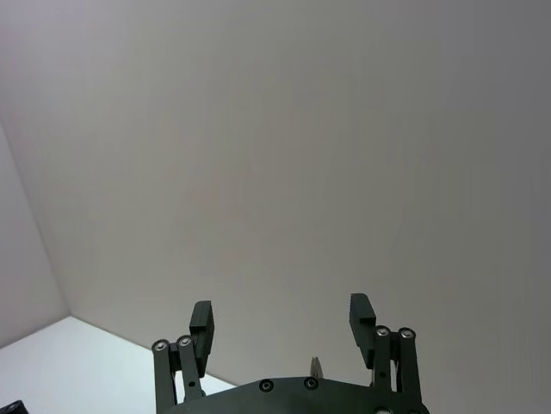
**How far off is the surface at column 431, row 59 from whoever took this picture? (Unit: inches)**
around 7.6 inches

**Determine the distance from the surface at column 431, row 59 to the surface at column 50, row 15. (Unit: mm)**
around 472 millimeters

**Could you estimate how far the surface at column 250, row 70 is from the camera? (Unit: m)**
around 0.273 meters

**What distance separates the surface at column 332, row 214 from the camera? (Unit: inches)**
around 10.5 inches

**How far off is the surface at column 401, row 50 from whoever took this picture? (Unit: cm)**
around 20.2 centimeters

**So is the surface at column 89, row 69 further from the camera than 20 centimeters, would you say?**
yep

